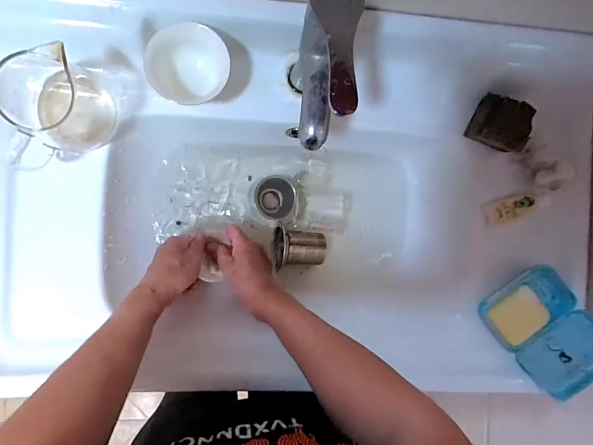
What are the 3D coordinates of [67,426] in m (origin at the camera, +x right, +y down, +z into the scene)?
(-0.189, 0.168, 0.273)

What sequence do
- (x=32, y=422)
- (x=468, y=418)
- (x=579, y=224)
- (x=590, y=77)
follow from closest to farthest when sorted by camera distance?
(x=32, y=422) → (x=590, y=77) → (x=579, y=224) → (x=468, y=418)

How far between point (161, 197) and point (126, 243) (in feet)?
0.276

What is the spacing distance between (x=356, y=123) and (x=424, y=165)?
0.139 meters

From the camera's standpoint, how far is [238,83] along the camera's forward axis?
0.438 m

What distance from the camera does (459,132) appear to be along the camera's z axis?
1.641 feet

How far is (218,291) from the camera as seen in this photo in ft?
1.636

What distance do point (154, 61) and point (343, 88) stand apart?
0.224m

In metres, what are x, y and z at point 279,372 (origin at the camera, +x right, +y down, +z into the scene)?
(-0.026, 0.211, 0.491)

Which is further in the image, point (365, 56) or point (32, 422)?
point (365, 56)

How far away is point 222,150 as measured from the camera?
53.5 centimetres

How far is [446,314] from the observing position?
523 mm

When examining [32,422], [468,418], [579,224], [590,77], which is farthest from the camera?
[468,418]

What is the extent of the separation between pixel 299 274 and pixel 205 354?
181 mm

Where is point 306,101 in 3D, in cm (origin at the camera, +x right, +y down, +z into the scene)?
(0.9, -12.2, 34.6)

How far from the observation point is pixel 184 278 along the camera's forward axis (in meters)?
0.410

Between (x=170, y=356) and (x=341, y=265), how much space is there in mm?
293

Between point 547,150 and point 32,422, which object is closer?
point 32,422

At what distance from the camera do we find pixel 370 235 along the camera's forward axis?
580mm

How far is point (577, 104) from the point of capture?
1.524ft

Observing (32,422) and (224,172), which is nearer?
(32,422)

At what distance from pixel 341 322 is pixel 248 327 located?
152 millimetres

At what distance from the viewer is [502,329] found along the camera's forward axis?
499 millimetres
